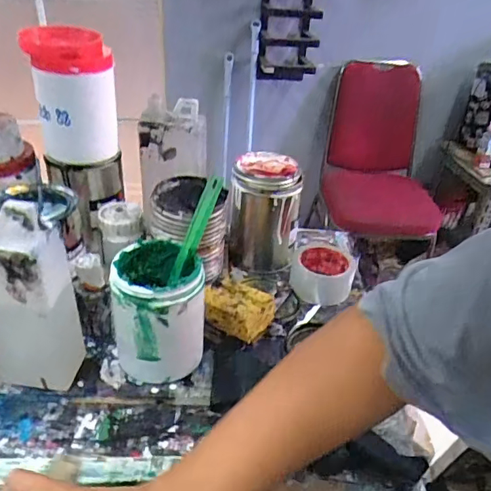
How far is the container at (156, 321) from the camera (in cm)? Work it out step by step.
Opposite edges: (154, 240), (154, 384)
Real size ≈ 16.7 cm
Size in pixels = 384 - 240 = 144 px
Focal length ≈ 500 px
Distance from the camera = focal length * real size / size in pixels = 500 * 16.7 / 144 = 58.0 cm
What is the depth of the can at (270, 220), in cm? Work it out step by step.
Opposite edges: (269, 152), (260, 274)
Real size ≈ 19.7 cm
Size in pixels = sqrt((269 - 260)^2 + (274 - 152)^2) = 122 px
Distance from the camera = focal length * real size / size in pixels = 500 * 19.7 / 122 = 80.7 cm
